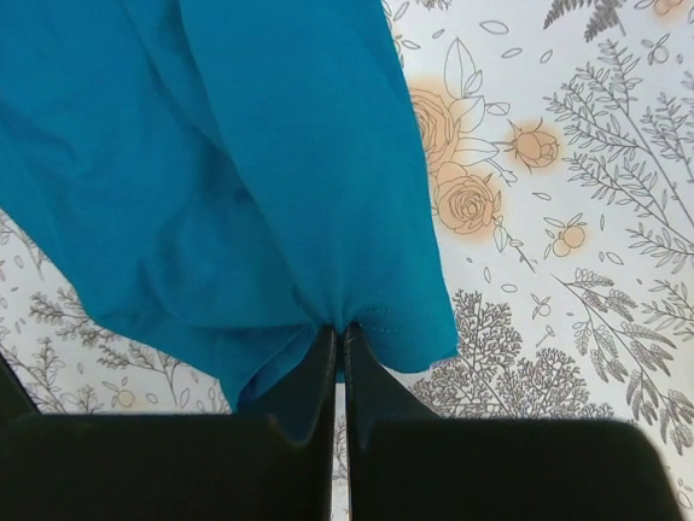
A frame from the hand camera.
1. Where along the depth axis is the point at [110, 308], counting from the camera?
About 21.1cm.
2. Distance from the point at [187, 65] to the point at [478, 273]?
About 16.1cm.
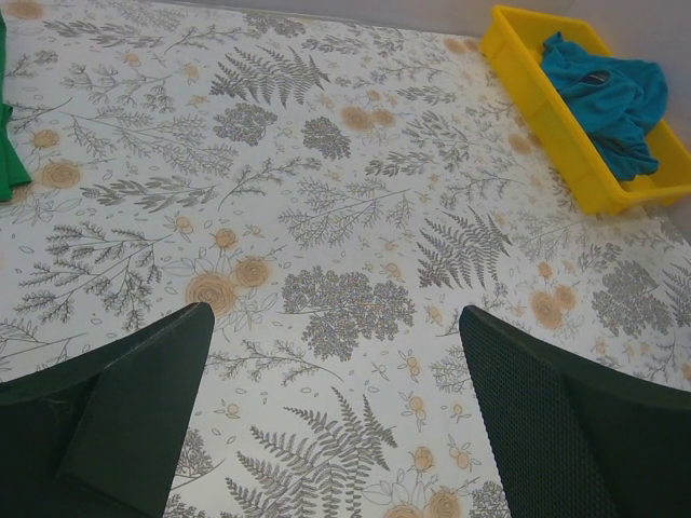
3. Where along the depth axis is the point at [15, 159], counting from the camera?
About 33.2cm.
4. Distance from the point at [160, 52] to the point at [15, 159]?
About 19.6cm.
